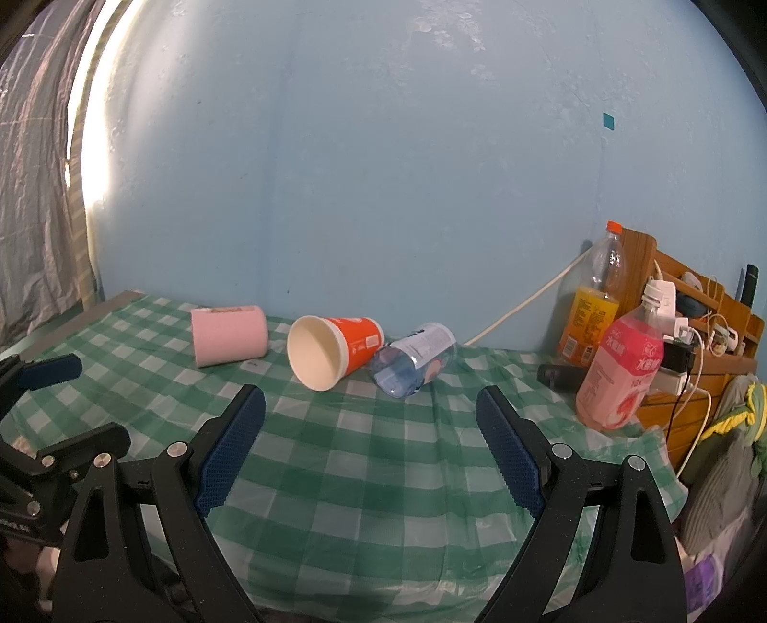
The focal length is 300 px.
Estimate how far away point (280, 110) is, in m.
0.371
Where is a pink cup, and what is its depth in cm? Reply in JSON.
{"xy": [225, 334], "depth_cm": 31.4}
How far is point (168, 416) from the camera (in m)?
0.237
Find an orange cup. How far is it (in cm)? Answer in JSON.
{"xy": [326, 349], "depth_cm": 34.2}
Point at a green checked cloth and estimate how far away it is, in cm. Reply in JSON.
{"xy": [366, 504], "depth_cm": 19.9}
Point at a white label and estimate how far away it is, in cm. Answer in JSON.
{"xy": [432, 338], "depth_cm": 35.3}
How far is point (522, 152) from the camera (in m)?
0.371
